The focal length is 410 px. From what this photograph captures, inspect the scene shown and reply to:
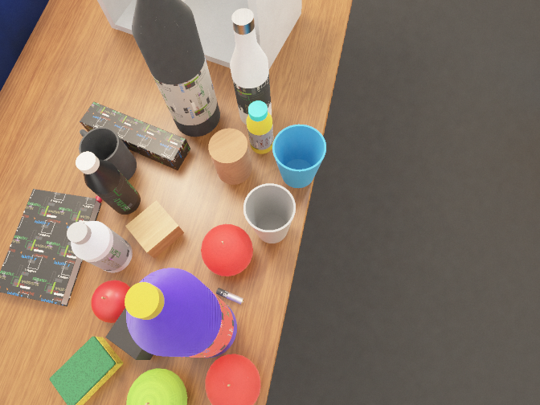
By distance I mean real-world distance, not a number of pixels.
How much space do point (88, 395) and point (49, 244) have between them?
0.253m

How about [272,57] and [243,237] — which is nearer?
[243,237]

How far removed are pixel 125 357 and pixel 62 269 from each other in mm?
180

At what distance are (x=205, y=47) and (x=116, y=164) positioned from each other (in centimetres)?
31.3

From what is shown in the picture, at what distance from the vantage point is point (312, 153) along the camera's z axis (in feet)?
2.249

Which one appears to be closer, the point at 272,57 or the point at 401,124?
the point at 272,57

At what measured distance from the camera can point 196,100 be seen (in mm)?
654

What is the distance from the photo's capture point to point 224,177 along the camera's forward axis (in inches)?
27.17

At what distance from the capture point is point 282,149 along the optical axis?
67.1cm

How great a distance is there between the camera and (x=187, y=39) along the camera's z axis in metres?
0.544

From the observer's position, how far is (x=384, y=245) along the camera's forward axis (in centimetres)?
149.3

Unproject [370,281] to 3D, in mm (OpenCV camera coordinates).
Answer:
(346, 275, 1448)

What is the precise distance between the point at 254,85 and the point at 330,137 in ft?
3.478

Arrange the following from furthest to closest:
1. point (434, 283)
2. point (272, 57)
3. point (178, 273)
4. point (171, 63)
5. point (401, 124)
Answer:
point (401, 124)
point (434, 283)
point (272, 57)
point (171, 63)
point (178, 273)

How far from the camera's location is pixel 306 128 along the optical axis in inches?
25.25

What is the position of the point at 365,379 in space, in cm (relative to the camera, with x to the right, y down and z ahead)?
(30.4, 57.0, 133.6)

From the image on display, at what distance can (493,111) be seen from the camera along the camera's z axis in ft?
5.477
